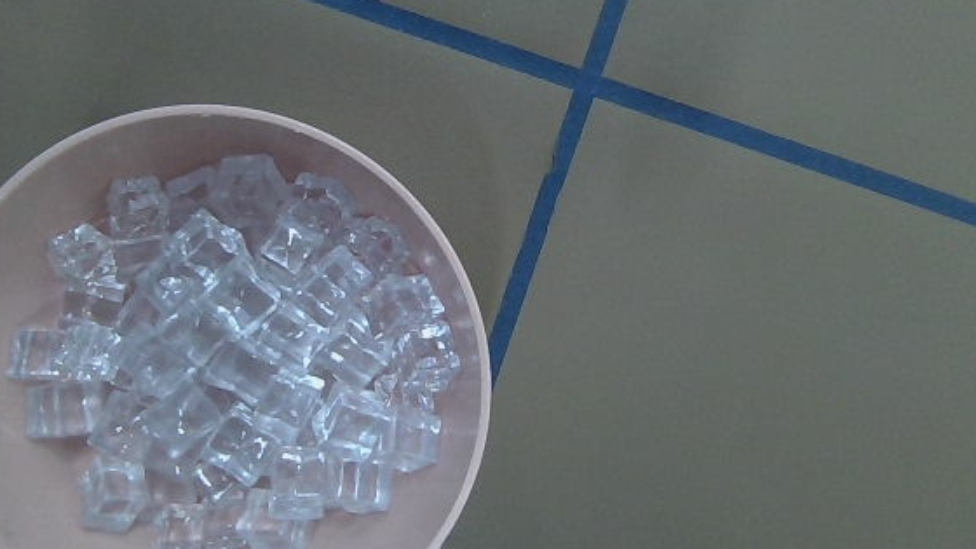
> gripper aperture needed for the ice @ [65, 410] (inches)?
1.1 inches
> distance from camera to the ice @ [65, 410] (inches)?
13.1 inches
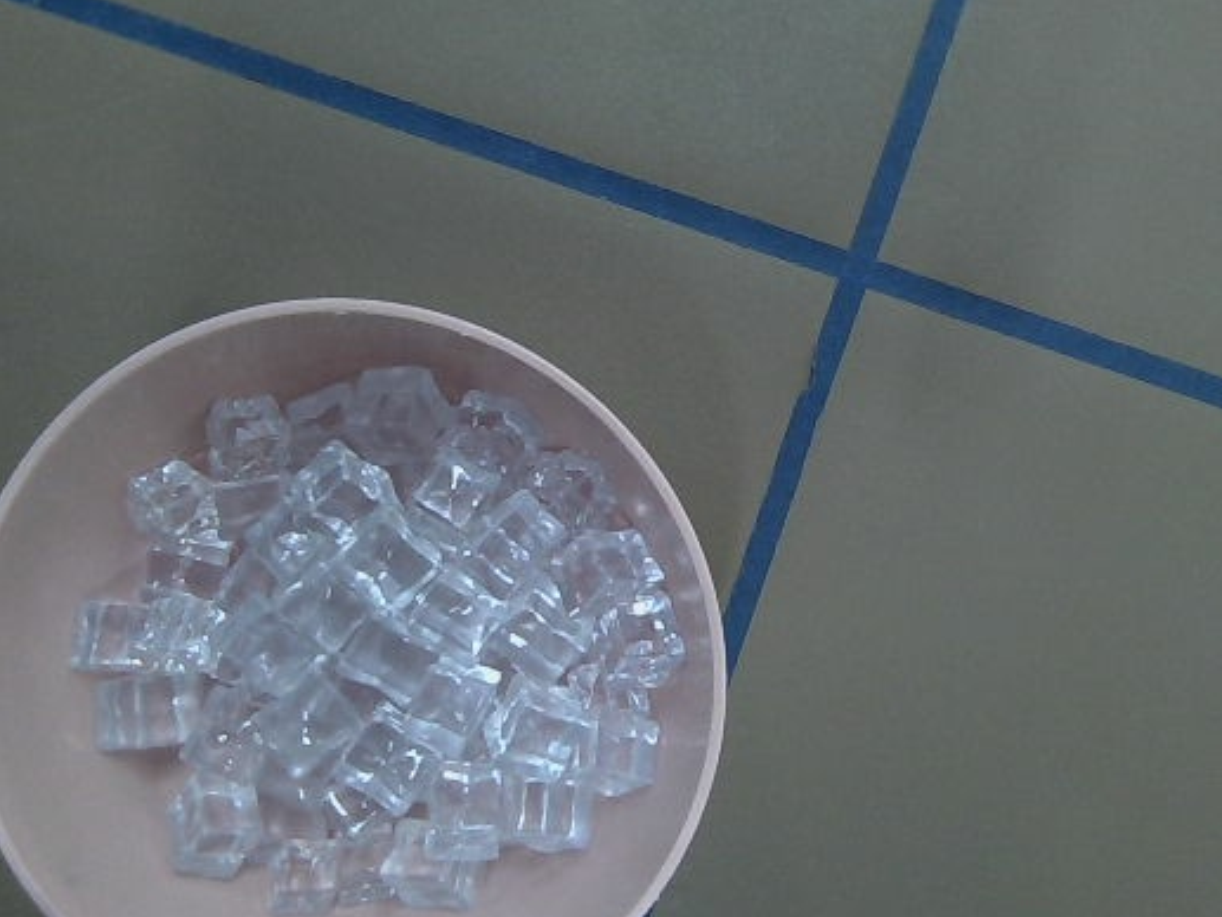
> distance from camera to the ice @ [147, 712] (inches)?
13.1 inches
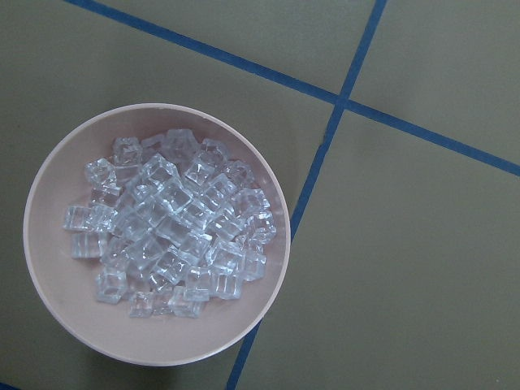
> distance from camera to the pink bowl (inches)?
12.7 inches
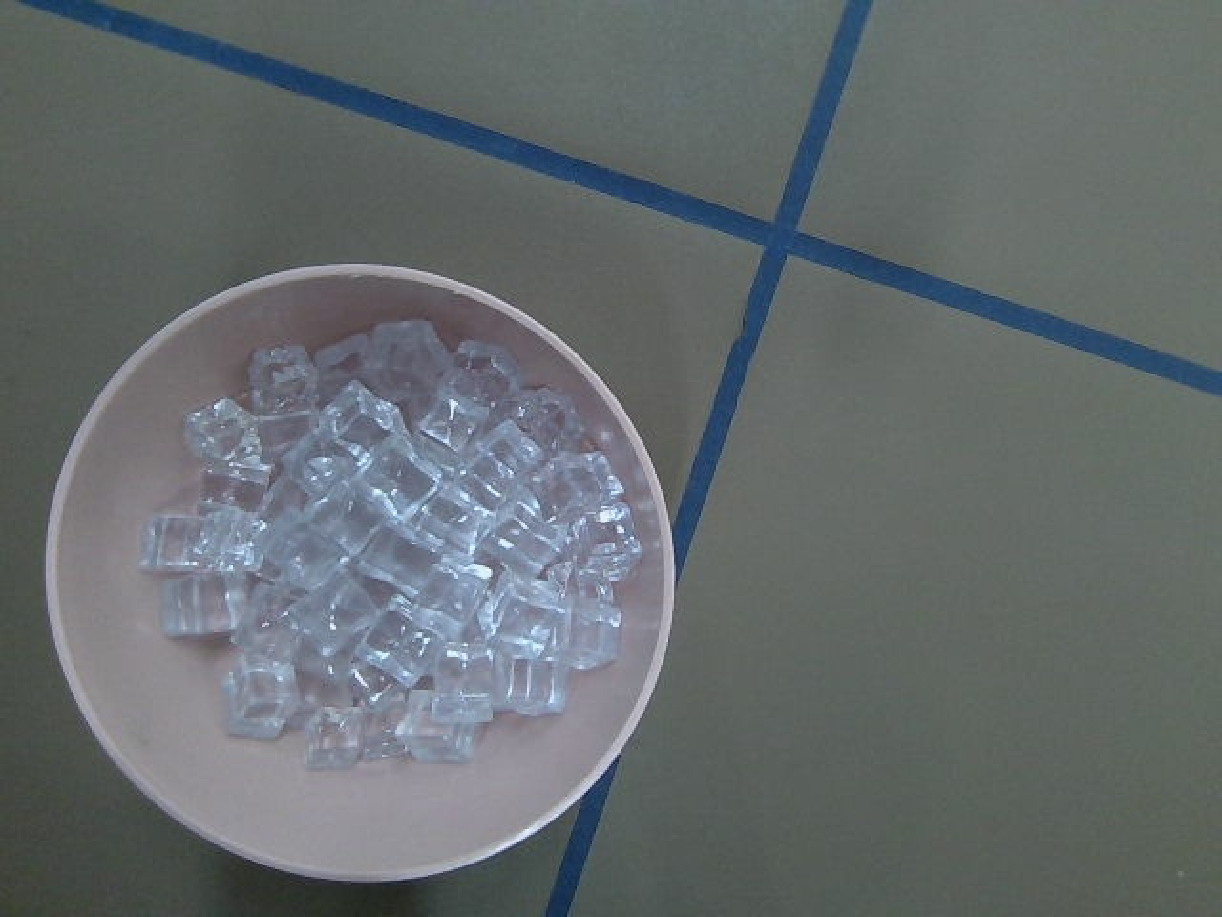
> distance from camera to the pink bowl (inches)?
12.6 inches
